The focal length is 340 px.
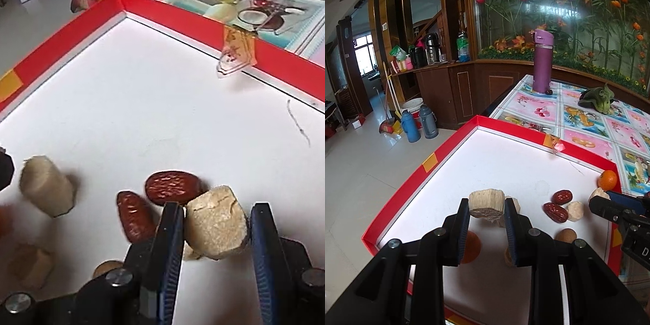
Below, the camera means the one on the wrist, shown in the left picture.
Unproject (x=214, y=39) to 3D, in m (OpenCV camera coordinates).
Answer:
(0.032, -0.077, 0.204)

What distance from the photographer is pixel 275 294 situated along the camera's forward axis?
74 millimetres

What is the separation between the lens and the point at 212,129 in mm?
186

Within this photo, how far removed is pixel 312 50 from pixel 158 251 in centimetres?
17.7

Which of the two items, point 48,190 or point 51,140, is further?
point 51,140

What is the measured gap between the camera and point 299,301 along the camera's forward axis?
7.3 centimetres

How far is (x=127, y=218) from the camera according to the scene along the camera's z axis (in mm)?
156

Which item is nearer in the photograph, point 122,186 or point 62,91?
point 122,186

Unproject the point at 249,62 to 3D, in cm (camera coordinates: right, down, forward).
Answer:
(4.7, -5.5, 17.7)

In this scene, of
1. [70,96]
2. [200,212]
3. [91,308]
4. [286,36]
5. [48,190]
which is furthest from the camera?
[70,96]

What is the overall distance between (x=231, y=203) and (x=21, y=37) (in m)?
2.560

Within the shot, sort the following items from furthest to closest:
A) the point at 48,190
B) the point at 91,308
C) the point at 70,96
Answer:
the point at 70,96
the point at 48,190
the point at 91,308

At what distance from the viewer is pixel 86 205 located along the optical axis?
184 millimetres

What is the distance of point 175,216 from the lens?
112mm

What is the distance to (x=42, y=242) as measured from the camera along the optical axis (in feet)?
0.592

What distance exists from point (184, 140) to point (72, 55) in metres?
0.140

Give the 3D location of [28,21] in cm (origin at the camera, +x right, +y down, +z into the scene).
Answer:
(-108.8, -105.7, 238.7)

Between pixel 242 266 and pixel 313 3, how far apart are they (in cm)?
21.1

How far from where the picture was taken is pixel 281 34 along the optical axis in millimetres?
222

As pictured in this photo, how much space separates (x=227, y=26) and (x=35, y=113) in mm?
153

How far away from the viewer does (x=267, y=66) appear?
0.181 m

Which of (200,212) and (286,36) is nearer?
(200,212)

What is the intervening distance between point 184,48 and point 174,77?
0.029 metres
